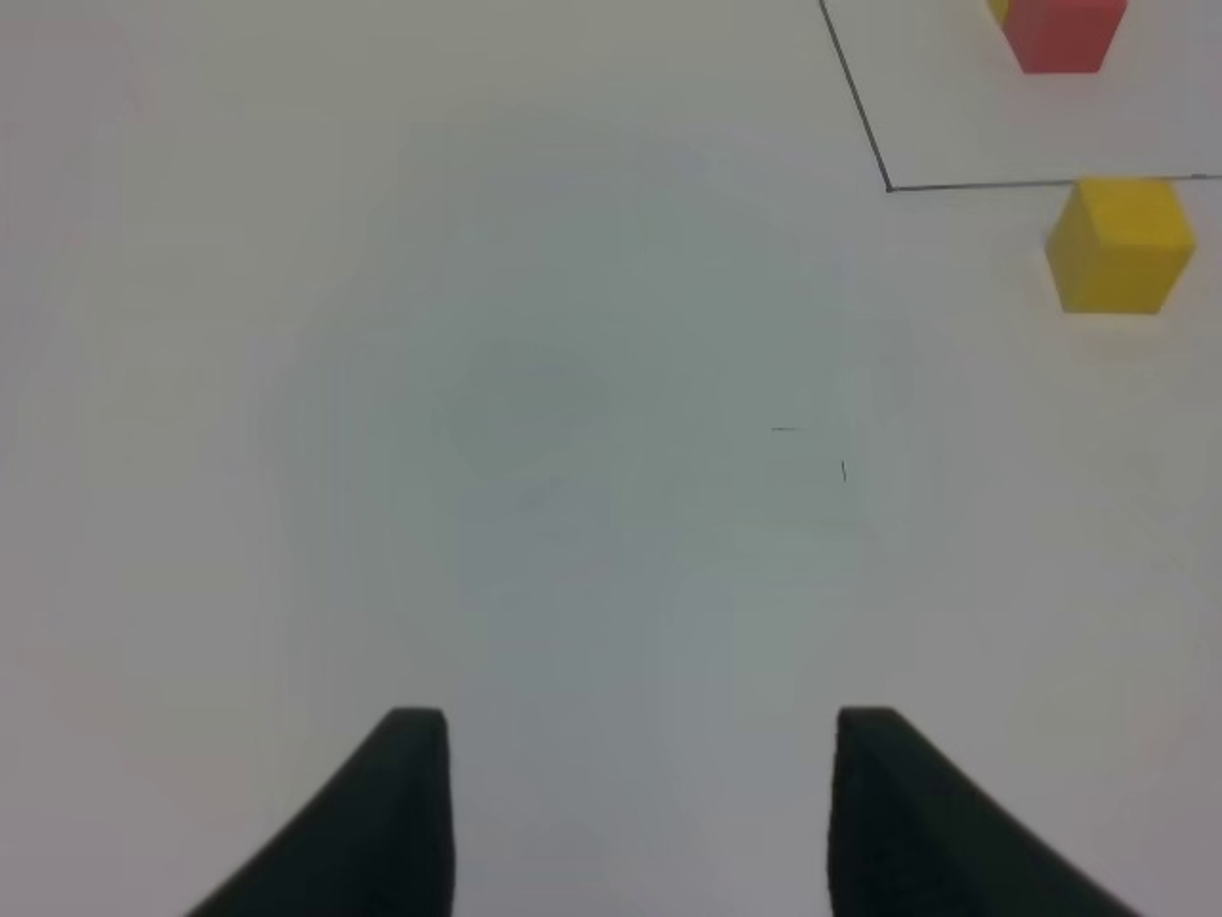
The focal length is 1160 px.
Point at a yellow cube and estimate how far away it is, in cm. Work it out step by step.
Position in the image: (1119, 241)
Edges: (1047, 247), (1194, 247)
Apparent size = 1194 - 1047 = 147 px
Physical size: about 5.0 cm
Depth = focal length * physical size / apparent size = 1160 * 5.0 / 147 = 39.5 cm
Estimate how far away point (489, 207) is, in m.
0.438
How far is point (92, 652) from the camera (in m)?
0.311
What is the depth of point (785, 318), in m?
0.401
